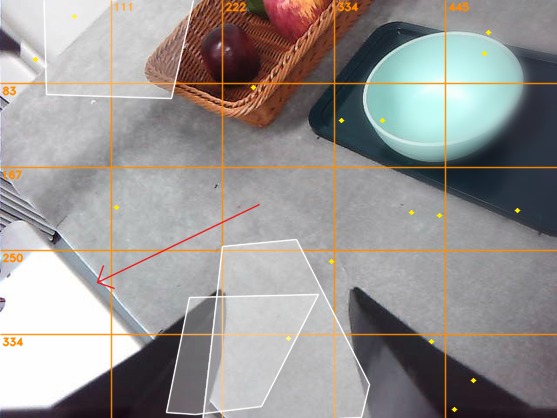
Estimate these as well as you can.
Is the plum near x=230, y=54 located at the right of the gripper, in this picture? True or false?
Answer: False
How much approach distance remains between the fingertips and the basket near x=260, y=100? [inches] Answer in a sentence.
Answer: That'd be 11.3 inches.
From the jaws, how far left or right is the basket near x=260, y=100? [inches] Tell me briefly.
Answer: About 1.0 inches to the left.
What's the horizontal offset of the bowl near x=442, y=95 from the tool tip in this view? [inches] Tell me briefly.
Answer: About 5.8 inches to the right.
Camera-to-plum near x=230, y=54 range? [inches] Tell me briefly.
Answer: 17.4 inches from the camera.
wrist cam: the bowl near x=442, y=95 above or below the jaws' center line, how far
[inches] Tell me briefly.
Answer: Estimate: 1.4 inches up.
